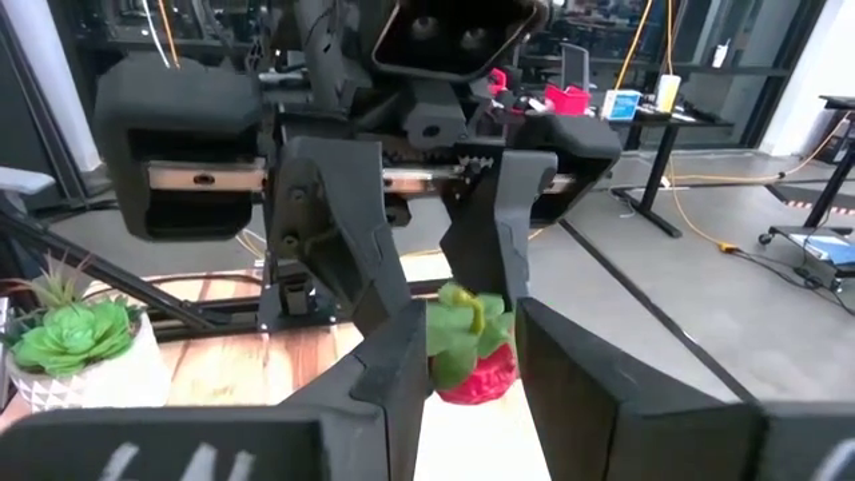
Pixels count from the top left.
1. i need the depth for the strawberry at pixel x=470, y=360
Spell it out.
one hundred thirty-six millimetres
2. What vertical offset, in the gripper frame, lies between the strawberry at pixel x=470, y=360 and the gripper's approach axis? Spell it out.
down twenty-seven millimetres
